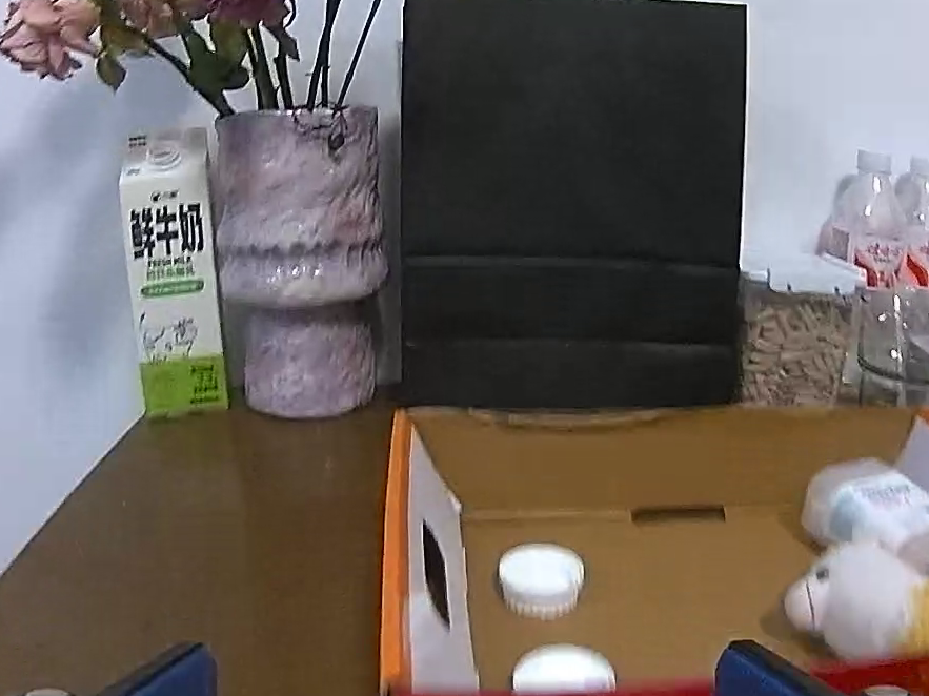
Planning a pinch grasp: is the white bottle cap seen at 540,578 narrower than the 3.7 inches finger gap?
yes
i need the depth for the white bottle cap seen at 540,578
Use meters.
0.376 meters
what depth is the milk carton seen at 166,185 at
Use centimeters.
55.2 centimeters
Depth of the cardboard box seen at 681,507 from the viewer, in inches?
18.2 inches
